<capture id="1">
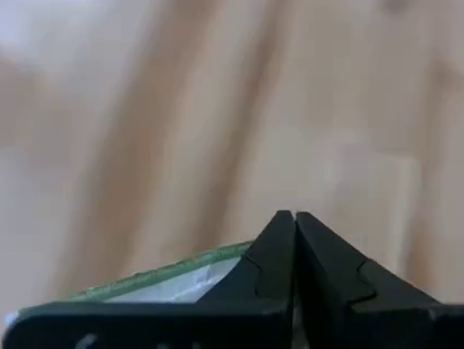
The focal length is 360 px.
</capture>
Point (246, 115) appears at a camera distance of 9 in.
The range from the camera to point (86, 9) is 10 in.
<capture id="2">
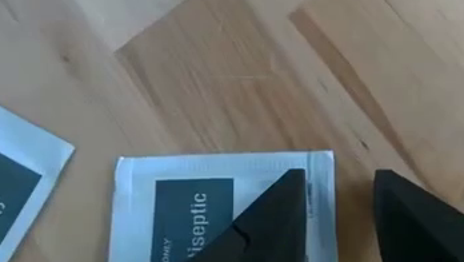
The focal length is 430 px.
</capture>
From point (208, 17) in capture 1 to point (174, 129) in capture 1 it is 3 in.
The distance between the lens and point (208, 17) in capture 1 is 10 in.
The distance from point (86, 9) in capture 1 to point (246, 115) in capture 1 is 6 in.
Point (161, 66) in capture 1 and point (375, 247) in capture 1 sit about 7 in from each other.
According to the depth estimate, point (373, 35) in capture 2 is 4 in from the camera.
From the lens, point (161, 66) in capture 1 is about 9 in away.
